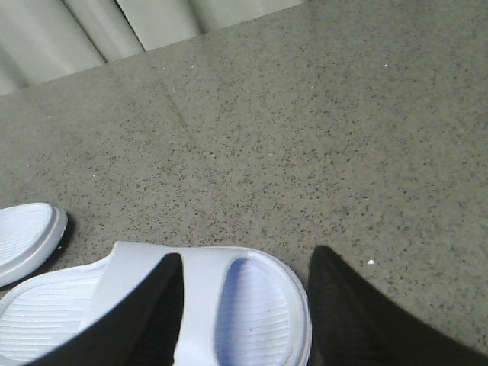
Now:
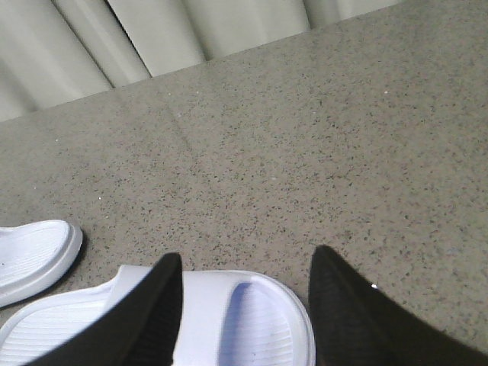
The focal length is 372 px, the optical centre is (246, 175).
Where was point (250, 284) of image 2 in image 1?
[246, 260]
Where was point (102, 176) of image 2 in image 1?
[96, 153]
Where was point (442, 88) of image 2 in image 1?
[444, 61]
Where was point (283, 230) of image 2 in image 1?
[280, 207]
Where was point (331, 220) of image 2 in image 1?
[328, 196]
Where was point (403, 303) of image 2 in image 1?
[400, 279]
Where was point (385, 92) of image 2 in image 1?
[385, 65]
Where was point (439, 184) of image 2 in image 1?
[439, 159]
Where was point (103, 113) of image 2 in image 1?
[96, 89]
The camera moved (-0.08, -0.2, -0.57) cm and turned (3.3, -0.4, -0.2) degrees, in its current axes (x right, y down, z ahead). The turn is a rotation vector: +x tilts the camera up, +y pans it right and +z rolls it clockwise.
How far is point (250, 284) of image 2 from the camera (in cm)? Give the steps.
Match in image 1: (246, 260)
Lens distortion: small
Corrected for the turn = (246, 260) rotated by (-3.3, 0.4, 0.2) degrees = (248, 283)
Disparity in x = 248 - 250 = -2 px, too small to triangulate
Depth ≈ 25.1 cm
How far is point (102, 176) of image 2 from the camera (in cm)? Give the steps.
Match in image 1: (96, 153)
Lens distortion: small
Corrected for the turn = (96, 153) rotated by (-3.3, 0.4, 0.2) degrees = (99, 174)
Disparity in x = 99 - 102 = -3 px, too small to triangulate
Depth ≈ 44.9 cm
